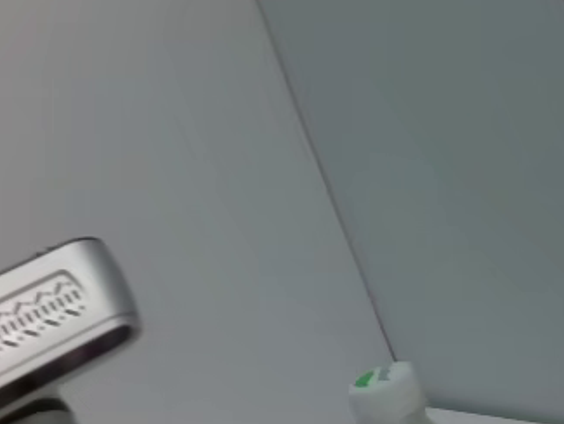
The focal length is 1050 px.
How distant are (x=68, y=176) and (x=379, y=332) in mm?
323

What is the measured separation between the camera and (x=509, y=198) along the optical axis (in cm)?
75.4

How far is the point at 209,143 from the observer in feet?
3.076

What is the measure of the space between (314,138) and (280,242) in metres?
0.101

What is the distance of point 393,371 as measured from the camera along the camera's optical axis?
467 mm

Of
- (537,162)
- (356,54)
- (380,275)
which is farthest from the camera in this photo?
(380,275)

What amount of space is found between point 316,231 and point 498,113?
29.0cm

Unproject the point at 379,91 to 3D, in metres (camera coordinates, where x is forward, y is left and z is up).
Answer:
(0.849, -0.079, 0.098)

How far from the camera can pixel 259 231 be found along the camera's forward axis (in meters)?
0.954

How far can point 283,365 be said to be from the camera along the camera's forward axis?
960 millimetres

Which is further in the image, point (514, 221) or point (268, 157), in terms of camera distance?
point (268, 157)

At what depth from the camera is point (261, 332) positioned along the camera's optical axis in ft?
3.120

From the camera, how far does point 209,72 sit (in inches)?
37.05

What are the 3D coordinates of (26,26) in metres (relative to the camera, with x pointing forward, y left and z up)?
(0.878, 0.206, 0.151)

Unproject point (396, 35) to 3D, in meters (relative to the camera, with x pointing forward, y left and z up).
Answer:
(0.799, -0.088, 0.136)

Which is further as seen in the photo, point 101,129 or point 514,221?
point 101,129

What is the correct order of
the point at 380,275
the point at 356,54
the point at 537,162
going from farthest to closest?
the point at 380,275 > the point at 356,54 > the point at 537,162

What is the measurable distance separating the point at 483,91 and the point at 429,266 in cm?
20.1

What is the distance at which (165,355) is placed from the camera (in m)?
0.915

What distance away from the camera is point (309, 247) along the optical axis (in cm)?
97.4

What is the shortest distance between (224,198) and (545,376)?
0.321m

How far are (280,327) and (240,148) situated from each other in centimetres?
16.6

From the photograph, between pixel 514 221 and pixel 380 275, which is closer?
pixel 514 221
